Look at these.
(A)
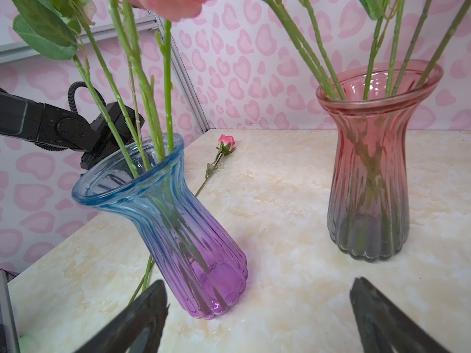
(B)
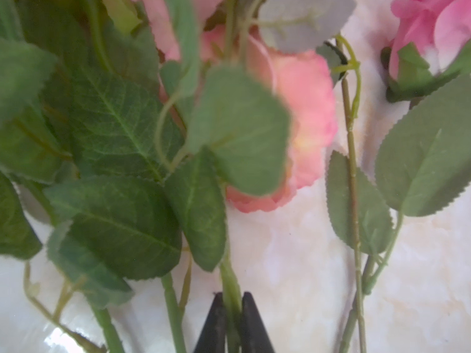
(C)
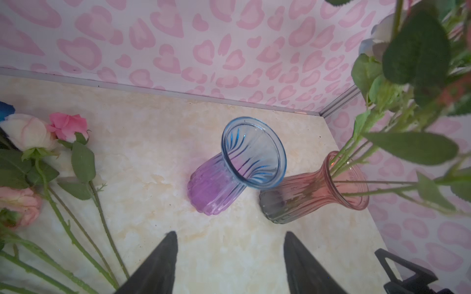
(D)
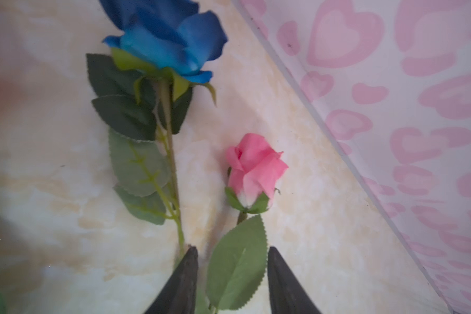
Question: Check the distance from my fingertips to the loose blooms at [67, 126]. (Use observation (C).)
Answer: 363mm

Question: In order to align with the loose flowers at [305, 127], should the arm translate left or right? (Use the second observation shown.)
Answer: right

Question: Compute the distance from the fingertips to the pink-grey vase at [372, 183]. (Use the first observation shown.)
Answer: 177mm

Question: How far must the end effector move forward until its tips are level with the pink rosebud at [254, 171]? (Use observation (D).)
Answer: 53mm

